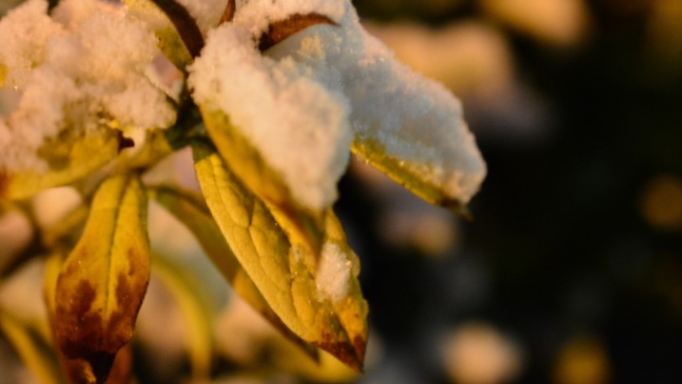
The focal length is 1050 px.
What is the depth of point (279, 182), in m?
0.15
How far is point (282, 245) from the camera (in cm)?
17.3
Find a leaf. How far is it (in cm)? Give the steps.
Pixel: (288, 263)
Edges: (193, 148), (364, 351)
Span in pixels = √((364 - 193)² + (351 - 148)²) = 265 px
Real span ≈ 4.4 cm
Depth = focal length · real span / span in pixels = 1050 · 4.4 / 265 = 17.4 cm
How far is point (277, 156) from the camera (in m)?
0.15
